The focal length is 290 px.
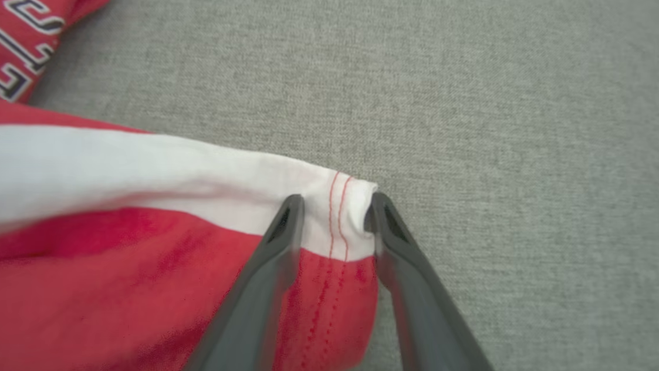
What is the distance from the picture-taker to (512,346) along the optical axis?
9.4cm

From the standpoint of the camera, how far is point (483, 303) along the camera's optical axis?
96 millimetres

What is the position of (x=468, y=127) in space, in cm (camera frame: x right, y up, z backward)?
(5.5, 2.3, -11.4)

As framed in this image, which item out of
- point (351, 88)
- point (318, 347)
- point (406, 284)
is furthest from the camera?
point (351, 88)

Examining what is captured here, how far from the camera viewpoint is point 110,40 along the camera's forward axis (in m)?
0.109

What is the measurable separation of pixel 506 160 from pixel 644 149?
0.070 m

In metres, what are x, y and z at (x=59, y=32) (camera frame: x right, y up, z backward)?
(-0.094, 0.053, -0.093)

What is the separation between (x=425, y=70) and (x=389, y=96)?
0.070ft

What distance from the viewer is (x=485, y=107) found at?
0.385ft

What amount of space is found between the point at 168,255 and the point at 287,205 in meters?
0.042

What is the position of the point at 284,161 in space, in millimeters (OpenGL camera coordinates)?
(-16, 9, -103)

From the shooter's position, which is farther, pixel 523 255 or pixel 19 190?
pixel 523 255

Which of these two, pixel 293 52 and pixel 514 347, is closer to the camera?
pixel 514 347

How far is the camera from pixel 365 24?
0.405ft

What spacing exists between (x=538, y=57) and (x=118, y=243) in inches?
7.33

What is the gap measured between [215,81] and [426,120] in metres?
0.082

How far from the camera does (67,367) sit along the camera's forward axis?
0.078 meters

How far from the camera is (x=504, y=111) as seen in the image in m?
0.118

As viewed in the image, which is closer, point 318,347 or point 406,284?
point 406,284

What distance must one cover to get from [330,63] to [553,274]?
113mm

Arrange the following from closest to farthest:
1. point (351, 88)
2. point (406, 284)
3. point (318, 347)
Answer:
point (406, 284) → point (318, 347) → point (351, 88)

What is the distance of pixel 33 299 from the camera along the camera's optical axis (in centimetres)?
8.0

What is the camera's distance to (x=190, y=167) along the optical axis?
9.6 cm
